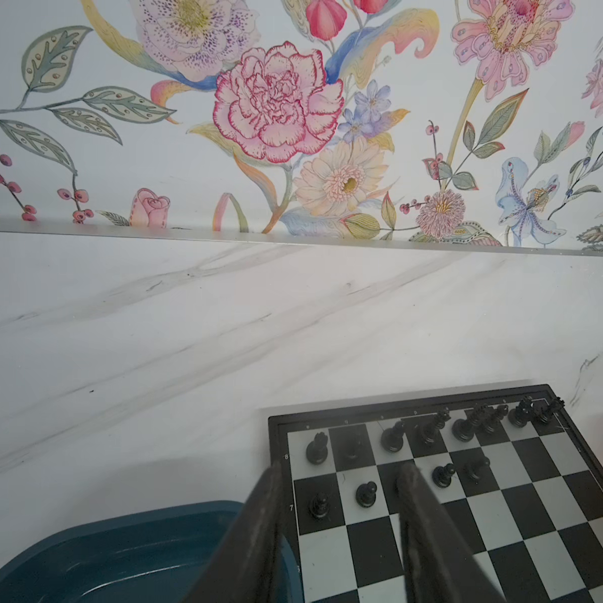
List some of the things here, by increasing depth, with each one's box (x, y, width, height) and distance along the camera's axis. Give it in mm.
black chess piece: [308, 492, 22, 28], 250 mm
black chess piece: [355, 481, 23, 27], 262 mm
black chess piece: [306, 432, 22, 33], 278 mm
black chess piece: [432, 463, 24, 25], 286 mm
black chess piece: [344, 435, 18, 25], 293 mm
black chess piece: [380, 421, 24, 32], 297 mm
black chess piece: [465, 457, 25, 26], 299 mm
black chess piece: [418, 410, 32, 36], 311 mm
black chess piece: [452, 409, 34, 33], 320 mm
black chess piece: [508, 396, 26, 32], 343 mm
black chess piece: [535, 400, 29, 25], 356 mm

